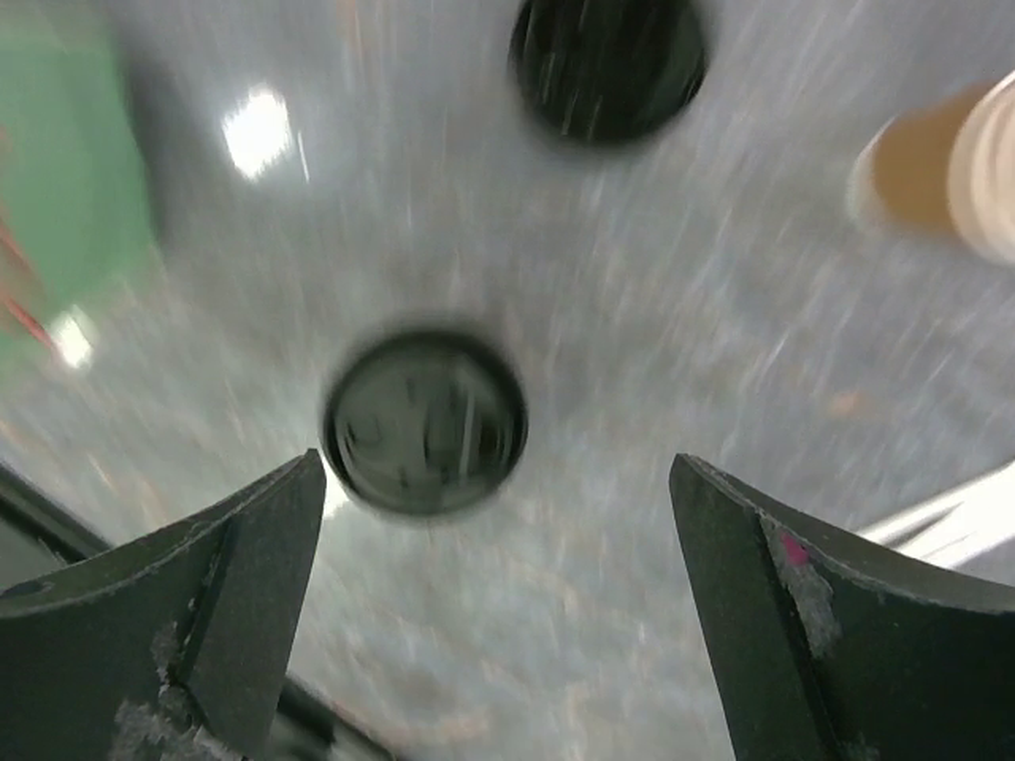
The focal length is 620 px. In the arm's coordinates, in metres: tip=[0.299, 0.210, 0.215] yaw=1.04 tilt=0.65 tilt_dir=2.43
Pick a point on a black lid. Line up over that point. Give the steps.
Black lid: at (424, 416)
Spot straight below the gripper: (462, 378)
Offset right in the picture ≈ -0.016 m
Offset up in the picture ≈ -0.015 m
Picture right, in the arm's axes = (cos(yaw), sin(yaw)) = (cos(1.04), sin(1.04)) = (0.506, 0.862)
Picture up, in the arm's axes = (-sin(yaw), cos(yaw)) = (-0.862, 0.506)
Move = offset right × picture right + offset up × picture up = -0.016 × (0.506, 0.862) + (-0.015) × (-0.862, 0.506) = (0.005, -0.021) m
Target = tip + move = (0.299, 0.210) + (0.005, -0.021) = (0.304, 0.189) m
Distance to move = √(0.005² + (-0.021)²) = 0.022 m
Lined up already (within 0.02 m)? 0.022 ≥ 0.02, so no
